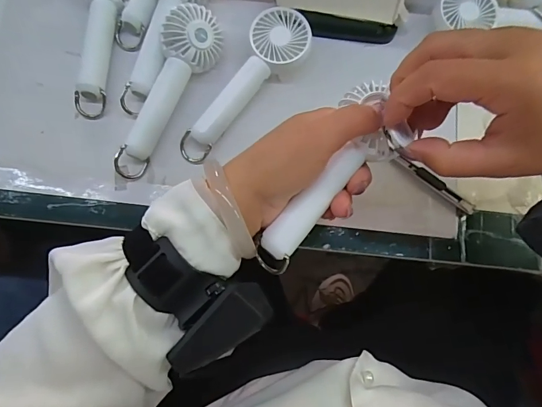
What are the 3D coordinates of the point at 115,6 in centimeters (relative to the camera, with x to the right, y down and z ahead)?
(-15.2, -19.2, 37.3)

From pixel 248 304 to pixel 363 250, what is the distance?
15.1 centimetres

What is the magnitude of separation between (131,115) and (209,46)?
0.317 feet

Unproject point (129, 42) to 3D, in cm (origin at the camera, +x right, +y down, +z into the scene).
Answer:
(-14.2, -16.1, 38.5)

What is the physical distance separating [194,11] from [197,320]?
0.26 metres

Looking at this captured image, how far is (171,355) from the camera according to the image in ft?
0.83

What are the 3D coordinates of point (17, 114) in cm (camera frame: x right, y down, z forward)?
(-24.2, -8.5, 36.6)

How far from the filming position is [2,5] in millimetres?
390

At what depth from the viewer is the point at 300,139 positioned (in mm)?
235

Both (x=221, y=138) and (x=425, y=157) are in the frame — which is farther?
(x=221, y=138)

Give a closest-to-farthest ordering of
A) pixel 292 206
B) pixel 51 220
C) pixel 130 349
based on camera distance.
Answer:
pixel 130 349
pixel 292 206
pixel 51 220

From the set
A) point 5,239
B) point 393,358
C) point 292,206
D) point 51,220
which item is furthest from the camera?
point 5,239

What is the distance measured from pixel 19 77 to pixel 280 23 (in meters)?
0.26

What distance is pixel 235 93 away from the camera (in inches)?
13.72

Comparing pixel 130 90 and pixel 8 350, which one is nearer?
pixel 8 350

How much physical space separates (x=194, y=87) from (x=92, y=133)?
4.11 inches

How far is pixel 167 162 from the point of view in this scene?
0.36 metres

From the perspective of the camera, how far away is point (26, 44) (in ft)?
1.24

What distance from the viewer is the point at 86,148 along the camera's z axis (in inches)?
14.12

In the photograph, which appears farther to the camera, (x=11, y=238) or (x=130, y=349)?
(x=11, y=238)

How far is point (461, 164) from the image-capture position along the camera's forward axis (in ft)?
0.74

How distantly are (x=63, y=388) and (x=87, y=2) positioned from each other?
0.34 meters

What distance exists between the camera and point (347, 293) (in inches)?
34.50
